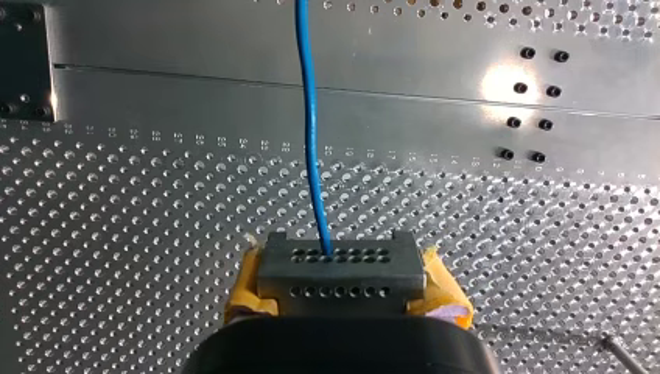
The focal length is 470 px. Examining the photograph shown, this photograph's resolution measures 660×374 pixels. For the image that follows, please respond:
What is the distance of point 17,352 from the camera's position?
50.6cm

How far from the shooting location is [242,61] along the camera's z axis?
16.33 inches

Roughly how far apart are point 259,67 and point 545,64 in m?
0.254

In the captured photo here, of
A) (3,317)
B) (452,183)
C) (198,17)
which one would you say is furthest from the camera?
(3,317)

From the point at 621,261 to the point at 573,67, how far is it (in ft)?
0.668

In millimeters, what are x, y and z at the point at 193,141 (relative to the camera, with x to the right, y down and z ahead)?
(-129, -55, 436)

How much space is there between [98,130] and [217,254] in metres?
0.160

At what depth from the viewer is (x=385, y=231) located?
465 mm

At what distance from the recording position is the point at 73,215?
0.461m

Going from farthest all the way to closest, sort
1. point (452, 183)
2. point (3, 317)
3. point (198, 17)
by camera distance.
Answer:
point (3, 317) → point (452, 183) → point (198, 17)

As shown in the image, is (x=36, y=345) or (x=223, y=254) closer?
(x=223, y=254)

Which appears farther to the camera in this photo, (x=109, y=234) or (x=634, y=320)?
(x=634, y=320)

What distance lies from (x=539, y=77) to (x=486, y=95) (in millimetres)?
48

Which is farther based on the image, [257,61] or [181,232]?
[181,232]

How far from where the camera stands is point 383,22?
406 mm

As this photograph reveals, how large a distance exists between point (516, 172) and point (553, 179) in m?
0.037

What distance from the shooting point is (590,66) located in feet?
1.368

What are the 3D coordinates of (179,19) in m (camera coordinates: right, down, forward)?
(-0.131, -0.155, 0.404)

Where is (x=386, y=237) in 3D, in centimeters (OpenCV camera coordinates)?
(5.5, 3.7, 46.7)

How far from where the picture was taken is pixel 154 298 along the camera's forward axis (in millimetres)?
486

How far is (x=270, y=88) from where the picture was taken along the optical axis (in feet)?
1.385

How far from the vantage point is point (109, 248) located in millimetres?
472

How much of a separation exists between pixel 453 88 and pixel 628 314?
12.09 inches
